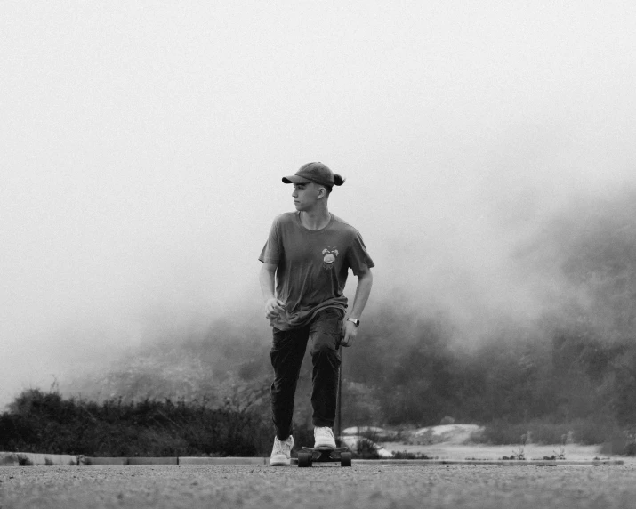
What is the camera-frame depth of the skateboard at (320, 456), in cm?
731.2
